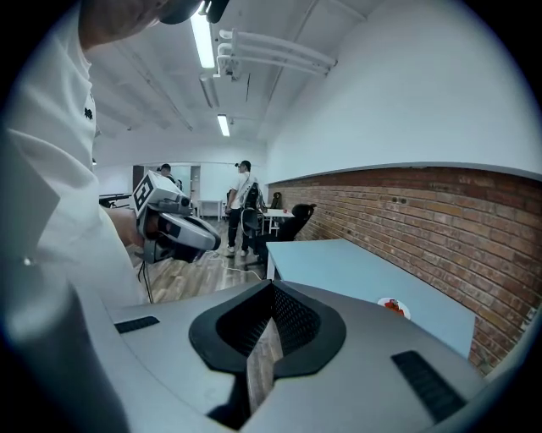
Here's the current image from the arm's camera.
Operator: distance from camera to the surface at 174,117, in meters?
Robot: 2.753 meters, roughly.
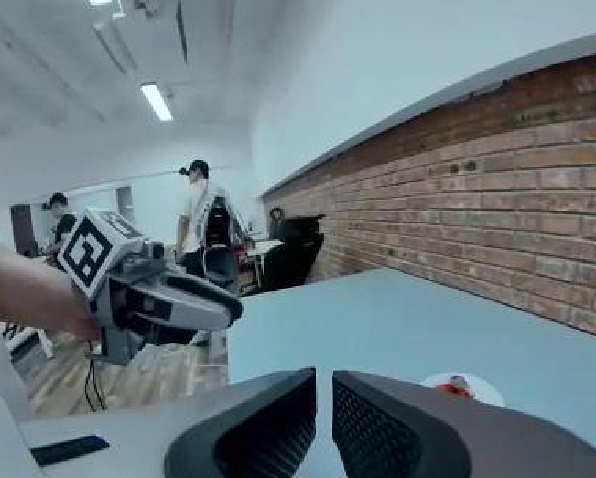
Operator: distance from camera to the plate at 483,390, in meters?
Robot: 0.286 meters, roughly.
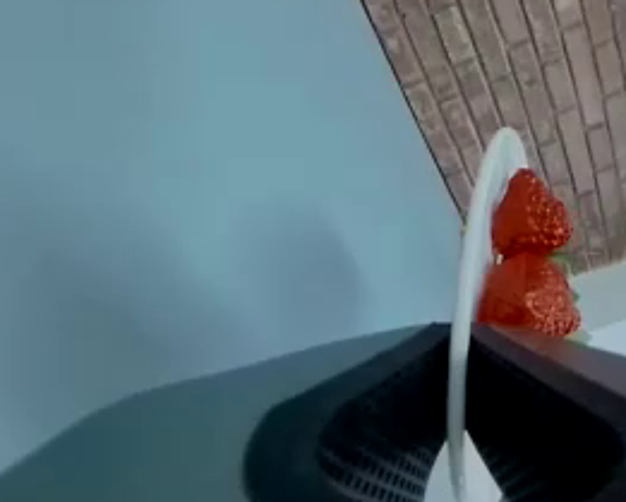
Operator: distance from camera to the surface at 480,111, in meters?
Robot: 0.638 meters, roughly.
